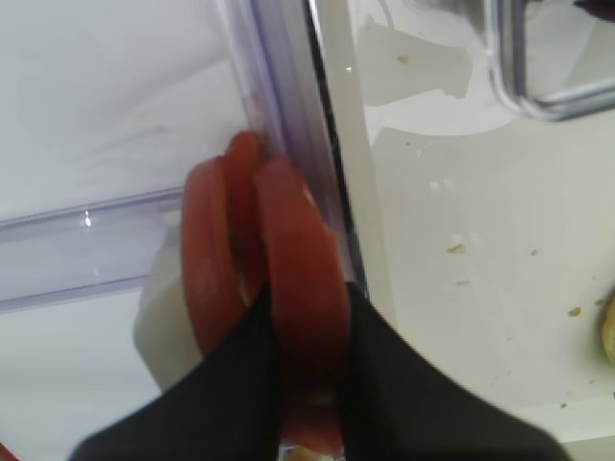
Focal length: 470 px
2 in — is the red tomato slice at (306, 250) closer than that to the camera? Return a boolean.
false
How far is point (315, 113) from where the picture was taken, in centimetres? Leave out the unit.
13.4
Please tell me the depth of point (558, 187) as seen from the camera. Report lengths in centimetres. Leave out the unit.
14.6
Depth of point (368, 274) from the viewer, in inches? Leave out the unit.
6.5
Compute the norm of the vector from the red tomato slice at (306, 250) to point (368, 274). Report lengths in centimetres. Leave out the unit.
7.5
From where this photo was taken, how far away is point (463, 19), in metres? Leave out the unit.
0.120
